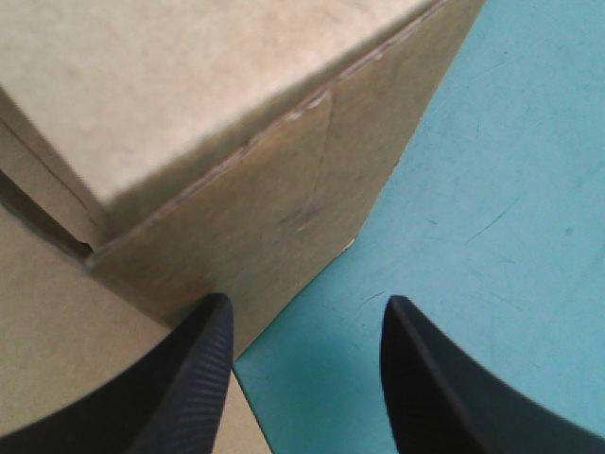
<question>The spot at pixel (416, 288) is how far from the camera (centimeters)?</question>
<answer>Somewhere near 25.4 cm.</answer>
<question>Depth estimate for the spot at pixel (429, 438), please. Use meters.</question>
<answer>Looks like 0.083 m.</answer>
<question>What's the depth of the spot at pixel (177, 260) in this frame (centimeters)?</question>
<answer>Estimated at 8.9 cm.</answer>
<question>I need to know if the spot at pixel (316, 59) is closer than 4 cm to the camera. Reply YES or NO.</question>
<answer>NO</answer>
